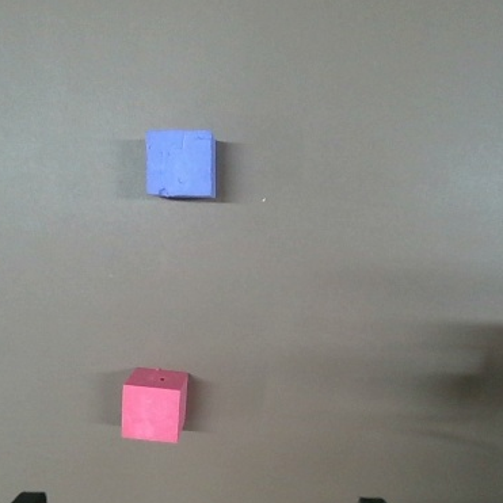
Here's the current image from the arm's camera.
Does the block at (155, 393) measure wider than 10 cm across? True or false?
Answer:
False.
